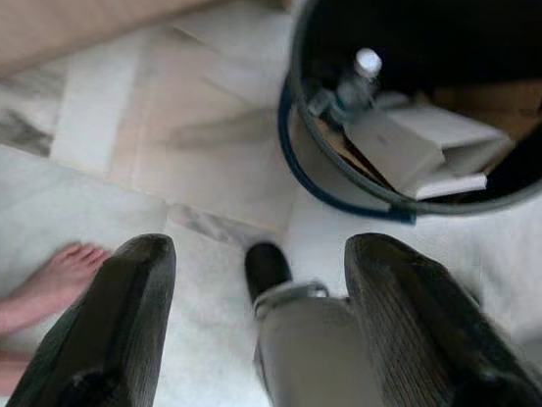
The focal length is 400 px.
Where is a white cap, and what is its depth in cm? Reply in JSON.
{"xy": [369, 62], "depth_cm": 52.2}
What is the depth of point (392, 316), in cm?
7.5
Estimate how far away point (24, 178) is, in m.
0.662
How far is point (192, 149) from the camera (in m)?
0.650
